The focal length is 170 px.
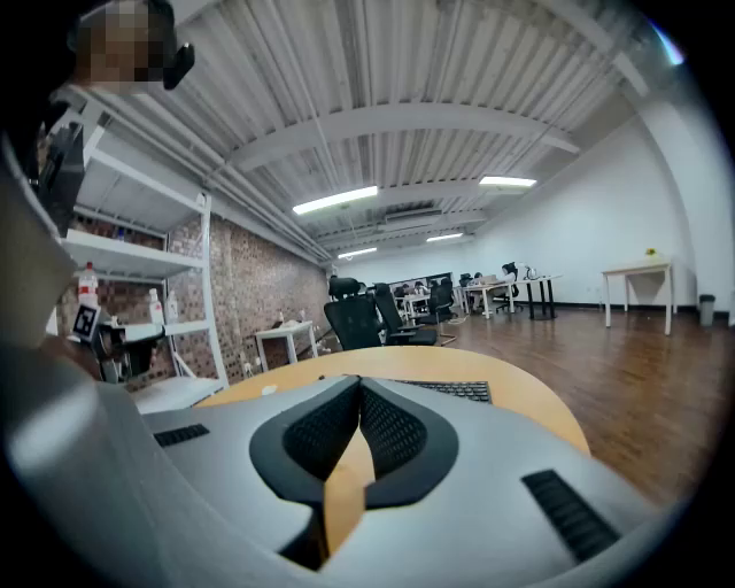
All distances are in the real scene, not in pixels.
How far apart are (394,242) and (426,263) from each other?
104.1cm

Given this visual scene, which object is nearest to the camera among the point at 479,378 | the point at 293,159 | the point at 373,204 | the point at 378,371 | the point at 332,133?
the point at 479,378

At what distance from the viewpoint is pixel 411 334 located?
1.496 metres

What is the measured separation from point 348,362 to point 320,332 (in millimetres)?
3929

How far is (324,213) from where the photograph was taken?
307.4cm

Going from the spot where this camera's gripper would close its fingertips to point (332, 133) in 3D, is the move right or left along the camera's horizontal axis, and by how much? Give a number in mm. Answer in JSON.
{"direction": "left", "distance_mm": 329}

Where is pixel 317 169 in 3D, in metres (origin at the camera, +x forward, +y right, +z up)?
(2.045, -0.680, 1.698)

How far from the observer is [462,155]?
2030mm

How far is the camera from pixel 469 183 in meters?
2.618

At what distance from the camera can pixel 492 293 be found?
3375 mm

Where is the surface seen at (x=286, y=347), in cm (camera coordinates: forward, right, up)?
(275.8, -138.3, -93.5)

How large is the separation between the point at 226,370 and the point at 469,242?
5.796 meters

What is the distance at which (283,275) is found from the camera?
3.066 m

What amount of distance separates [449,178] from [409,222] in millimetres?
1267

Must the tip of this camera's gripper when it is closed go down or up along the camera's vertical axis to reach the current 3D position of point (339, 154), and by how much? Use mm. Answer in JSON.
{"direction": "up", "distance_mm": 1831}

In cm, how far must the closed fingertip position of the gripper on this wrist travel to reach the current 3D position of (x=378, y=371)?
51.3

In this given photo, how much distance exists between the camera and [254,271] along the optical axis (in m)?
2.280

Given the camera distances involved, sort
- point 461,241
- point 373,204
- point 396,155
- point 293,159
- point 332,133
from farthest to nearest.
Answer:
point 461,241
point 373,204
point 396,155
point 293,159
point 332,133

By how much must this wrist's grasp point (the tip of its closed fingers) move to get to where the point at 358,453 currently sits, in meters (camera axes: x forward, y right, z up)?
(0.133, -0.007, -0.226)

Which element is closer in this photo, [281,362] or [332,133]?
[332,133]

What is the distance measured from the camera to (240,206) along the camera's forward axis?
1.986m

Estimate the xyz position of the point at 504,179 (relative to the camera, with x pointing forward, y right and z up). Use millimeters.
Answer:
(1819, 1950, 1608)

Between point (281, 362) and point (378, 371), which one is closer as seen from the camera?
point (378, 371)

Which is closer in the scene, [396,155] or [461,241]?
[396,155]

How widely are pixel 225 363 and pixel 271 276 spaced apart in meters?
1.576

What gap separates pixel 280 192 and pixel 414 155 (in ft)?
6.752

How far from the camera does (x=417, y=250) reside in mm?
4575
